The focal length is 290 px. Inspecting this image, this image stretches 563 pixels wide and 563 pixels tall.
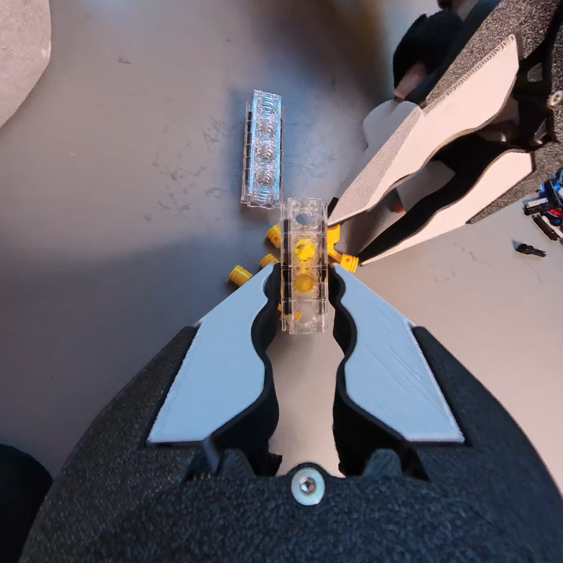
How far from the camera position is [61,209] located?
16.3cm

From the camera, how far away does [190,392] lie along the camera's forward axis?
74 mm

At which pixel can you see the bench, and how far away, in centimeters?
(110, 252), 16.2 centimeters

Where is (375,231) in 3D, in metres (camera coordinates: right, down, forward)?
(0.064, -0.032, 0.194)

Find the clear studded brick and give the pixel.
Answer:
[304,267]

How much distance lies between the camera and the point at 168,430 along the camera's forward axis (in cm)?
6.5

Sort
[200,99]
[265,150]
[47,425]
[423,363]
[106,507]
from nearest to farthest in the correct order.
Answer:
[106,507] → [423,363] → [47,425] → [265,150] → [200,99]

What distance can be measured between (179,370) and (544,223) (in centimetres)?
28.3

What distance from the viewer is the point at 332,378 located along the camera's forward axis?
0.162 meters

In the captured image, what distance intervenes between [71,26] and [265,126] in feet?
0.415

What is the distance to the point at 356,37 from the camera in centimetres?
23.6

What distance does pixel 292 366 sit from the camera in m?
0.160

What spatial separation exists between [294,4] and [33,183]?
21.8cm

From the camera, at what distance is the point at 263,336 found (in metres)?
0.099

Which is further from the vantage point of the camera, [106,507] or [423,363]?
[423,363]

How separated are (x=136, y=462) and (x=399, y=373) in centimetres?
6.4

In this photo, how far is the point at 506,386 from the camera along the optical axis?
7.05 inches

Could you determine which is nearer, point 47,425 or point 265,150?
point 47,425

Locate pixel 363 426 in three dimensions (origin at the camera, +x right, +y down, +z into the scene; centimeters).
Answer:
(2.0, 3.4, 6.5)
